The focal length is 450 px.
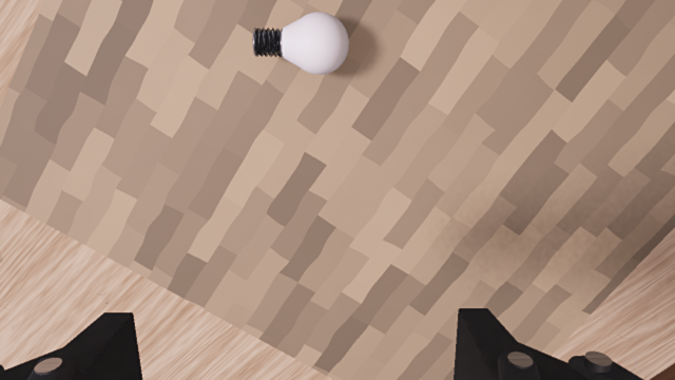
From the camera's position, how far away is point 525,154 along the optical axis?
251 millimetres

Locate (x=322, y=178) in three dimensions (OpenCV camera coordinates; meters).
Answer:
(-0.009, -0.006, 0.256)

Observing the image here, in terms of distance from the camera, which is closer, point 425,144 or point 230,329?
point 425,144

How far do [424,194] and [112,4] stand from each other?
0.628ft

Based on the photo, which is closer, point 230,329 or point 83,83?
point 83,83

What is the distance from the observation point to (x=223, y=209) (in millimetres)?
262

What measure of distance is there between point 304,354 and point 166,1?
22.0cm

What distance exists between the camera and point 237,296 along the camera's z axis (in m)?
0.279

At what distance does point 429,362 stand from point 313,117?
0.174 meters

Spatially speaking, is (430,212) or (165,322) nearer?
(430,212)

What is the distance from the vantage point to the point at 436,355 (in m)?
0.292

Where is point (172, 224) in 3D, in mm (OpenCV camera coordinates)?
(-96, 20, 265)

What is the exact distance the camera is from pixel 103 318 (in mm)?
109

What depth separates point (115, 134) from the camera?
0.248m

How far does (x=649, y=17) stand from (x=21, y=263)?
37.5 cm

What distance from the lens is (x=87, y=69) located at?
23.8 cm

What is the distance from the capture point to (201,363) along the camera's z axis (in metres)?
0.296
